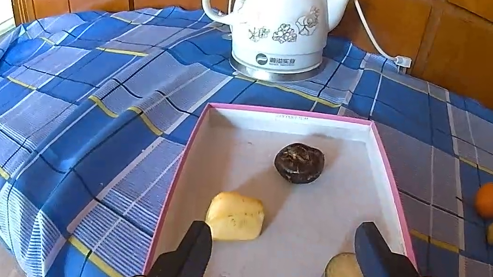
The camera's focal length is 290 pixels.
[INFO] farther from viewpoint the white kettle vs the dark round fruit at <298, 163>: The white kettle.
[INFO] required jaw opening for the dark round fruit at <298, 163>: 45 mm.
